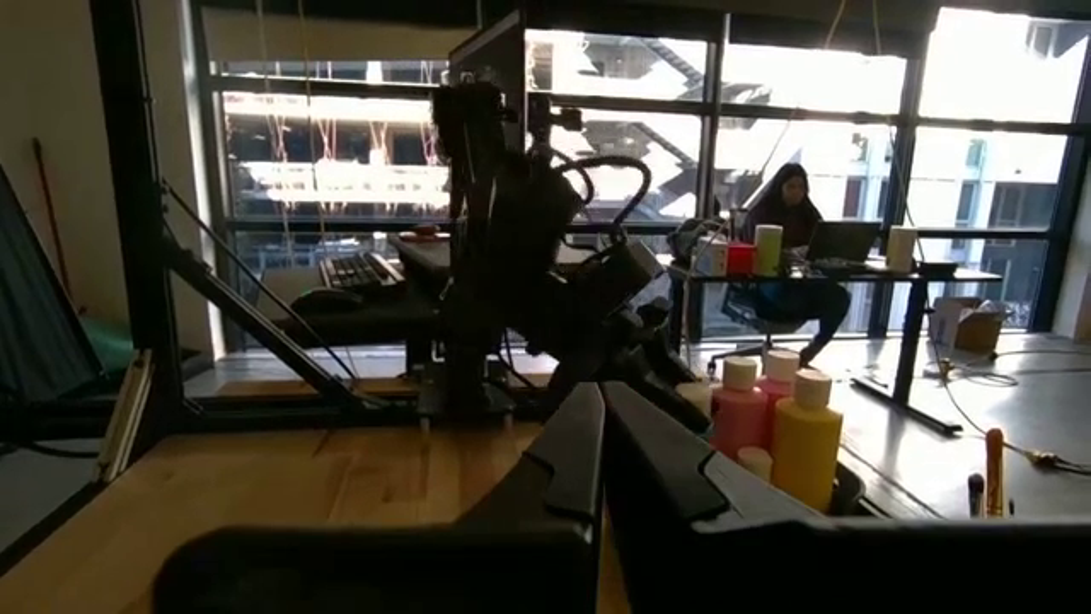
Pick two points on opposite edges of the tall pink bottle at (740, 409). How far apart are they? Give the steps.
True span ≈ 7.3 cm
Edges: (740, 359), (740, 447)
Apparent span = 447 − 359 = 88 px
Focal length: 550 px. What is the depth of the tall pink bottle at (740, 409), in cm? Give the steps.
Distance from the camera = focal length × true span / apparent span = 550 × 7.3 / 88 = 45.6 cm
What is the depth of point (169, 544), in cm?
46.4
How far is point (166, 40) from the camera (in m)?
3.031
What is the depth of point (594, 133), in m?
3.550
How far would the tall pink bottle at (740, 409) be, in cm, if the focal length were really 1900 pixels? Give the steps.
Distance from the camera = focal length × true span / apparent span = 1900 × 7.3 / 88 = 157.6 cm
